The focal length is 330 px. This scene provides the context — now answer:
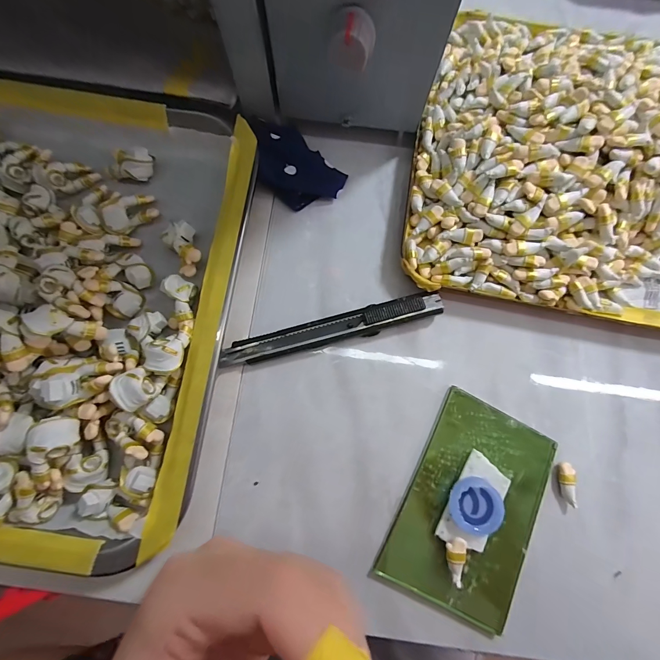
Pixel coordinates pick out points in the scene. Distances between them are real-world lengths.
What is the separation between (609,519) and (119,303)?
11.61 inches

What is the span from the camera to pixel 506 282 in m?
0.190

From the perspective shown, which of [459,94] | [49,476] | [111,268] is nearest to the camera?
[49,476]

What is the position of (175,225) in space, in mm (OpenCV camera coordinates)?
(-89, -60, 191)

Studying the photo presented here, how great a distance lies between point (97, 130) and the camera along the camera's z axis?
0.216 metres

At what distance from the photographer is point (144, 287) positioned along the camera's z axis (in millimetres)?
194

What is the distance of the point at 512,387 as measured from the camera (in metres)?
0.194

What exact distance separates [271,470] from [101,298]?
13.3 cm

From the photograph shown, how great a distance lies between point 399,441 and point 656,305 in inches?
6.91

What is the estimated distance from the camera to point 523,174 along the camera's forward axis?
0.186 metres

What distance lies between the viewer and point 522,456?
181 mm

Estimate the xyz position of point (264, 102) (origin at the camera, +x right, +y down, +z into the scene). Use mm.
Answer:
(-40, -139, 203)

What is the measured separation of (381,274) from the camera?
0.207 metres

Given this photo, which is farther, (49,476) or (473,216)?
(473,216)

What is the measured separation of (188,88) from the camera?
0.203 meters

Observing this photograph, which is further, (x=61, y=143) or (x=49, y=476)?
(x=61, y=143)

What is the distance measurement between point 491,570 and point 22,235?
312 mm

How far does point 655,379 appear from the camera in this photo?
0.193 metres

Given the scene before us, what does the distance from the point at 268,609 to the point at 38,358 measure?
16.2cm

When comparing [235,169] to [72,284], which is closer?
[72,284]

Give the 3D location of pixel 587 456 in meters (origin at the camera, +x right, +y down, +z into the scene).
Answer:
(0.144, 0.071, 0.186)

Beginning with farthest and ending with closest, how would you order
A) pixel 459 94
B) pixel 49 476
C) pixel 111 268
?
pixel 459 94, pixel 111 268, pixel 49 476
